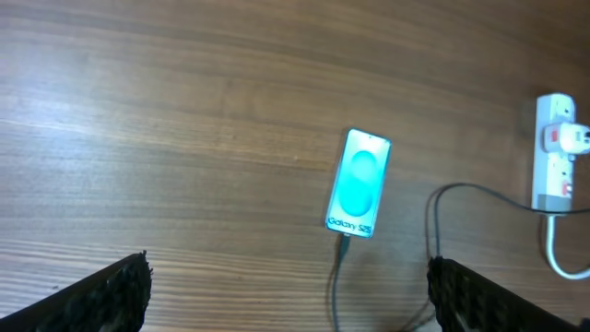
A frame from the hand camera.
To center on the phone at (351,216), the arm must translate right.
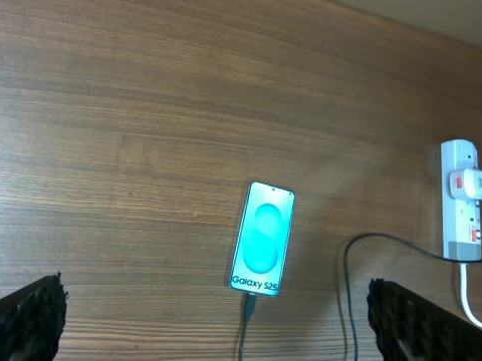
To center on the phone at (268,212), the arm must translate right.
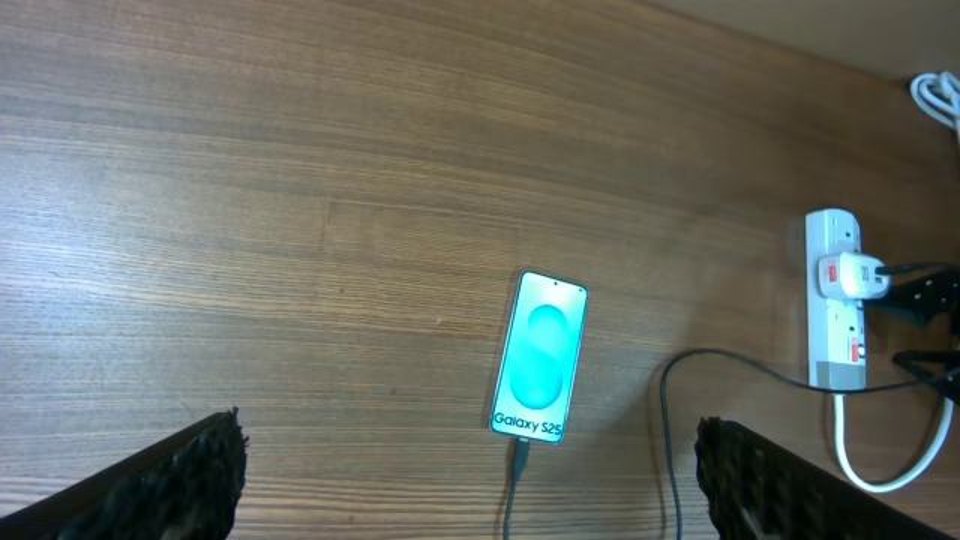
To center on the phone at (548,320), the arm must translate right.
